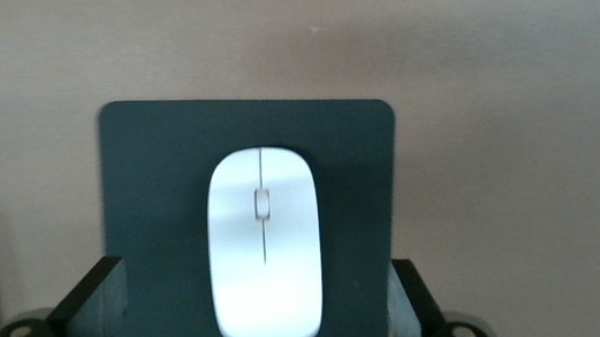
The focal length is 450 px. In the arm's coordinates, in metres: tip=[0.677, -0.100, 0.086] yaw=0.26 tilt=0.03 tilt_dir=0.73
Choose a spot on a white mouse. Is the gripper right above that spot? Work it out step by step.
White mouse: at (261, 207)
Going straight down, the gripper lands at: (261, 226)
Error right in the image: about 0.000 m
Error up in the image: about 0.009 m
Image right, in the arm's axes = (cos(yaw), sin(yaw)) = (cos(0.26), sin(0.26)) = (0.966, 0.257)
Image up, in the arm's axes = (-sin(yaw), cos(yaw)) = (-0.257, 0.966)
Move = error right * image right + error up * image up = 0.000 * (0.966, 0.257) + 0.009 * (-0.257, 0.966) = (-0.002, 0.009) m
Goal = tip + move = (0.677, -0.100) + (-0.002, 0.009) = (0.675, -0.091) m
Length of the move = sqrt((-0.002)^2 + 0.009^2) = 0.009 m
Lined up (within 0.02 m)? 0.009 < 0.02, so yes
